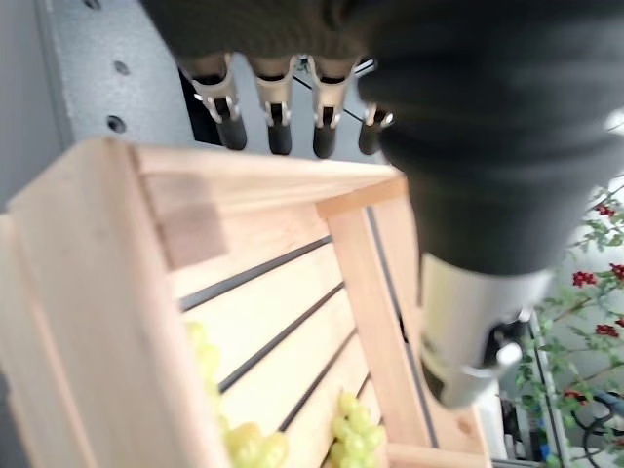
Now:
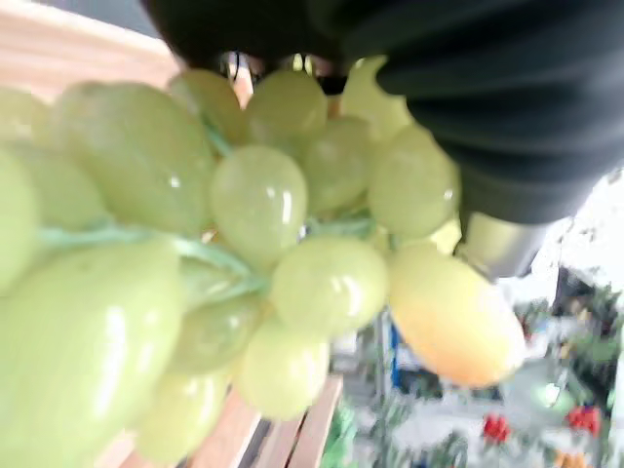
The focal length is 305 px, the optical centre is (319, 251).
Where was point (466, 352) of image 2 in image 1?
out of view
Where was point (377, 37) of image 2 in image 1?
on the gripper
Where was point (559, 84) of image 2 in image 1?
on the gripper
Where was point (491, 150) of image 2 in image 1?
on the gripper
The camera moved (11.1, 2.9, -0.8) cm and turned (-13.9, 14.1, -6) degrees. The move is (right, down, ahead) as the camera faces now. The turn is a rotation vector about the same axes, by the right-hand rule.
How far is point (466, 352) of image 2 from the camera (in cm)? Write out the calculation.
Same point in image 1: out of view, so can't triangulate
Depth ≈ 7.9 cm
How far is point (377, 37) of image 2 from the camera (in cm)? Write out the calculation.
Same point in image 1: it moves with the camera, so can't triangulate
Depth ≈ 5.3 cm
